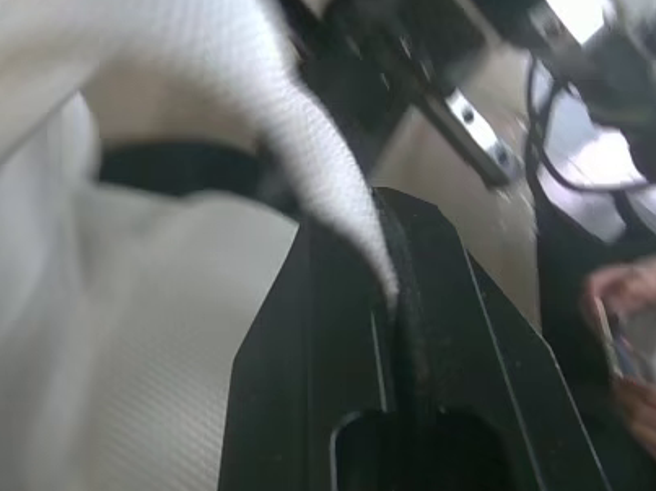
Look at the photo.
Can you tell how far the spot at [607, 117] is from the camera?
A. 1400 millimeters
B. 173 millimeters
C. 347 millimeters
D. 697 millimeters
C. 347 millimeters
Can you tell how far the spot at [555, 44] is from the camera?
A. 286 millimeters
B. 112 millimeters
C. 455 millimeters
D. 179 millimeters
D. 179 millimeters
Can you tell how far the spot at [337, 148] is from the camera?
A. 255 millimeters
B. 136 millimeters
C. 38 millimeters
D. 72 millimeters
D. 72 millimeters
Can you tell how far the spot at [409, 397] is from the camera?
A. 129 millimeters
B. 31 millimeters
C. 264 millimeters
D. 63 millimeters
D. 63 millimeters
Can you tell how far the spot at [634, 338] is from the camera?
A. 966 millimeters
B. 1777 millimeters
A. 966 millimeters
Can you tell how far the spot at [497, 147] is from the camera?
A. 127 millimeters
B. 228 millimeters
B. 228 millimeters
